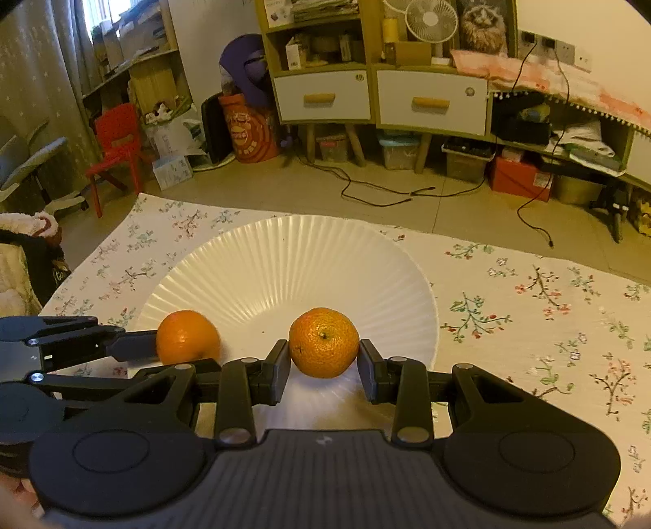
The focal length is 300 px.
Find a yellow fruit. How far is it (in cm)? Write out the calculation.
Location: (324, 340)
Opposite edges: (324, 308), (324, 378)
Apparent size = 378 - 308 = 70 px
Actual size ~ 3.3 cm
Depth = focal length * actual size / apparent size = 300 * 3.3 / 70 = 14.1 cm
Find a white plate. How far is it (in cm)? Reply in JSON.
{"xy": [252, 280], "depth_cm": 24.7}
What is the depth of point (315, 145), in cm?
116.2
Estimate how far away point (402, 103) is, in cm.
85.5
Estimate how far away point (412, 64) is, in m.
0.755
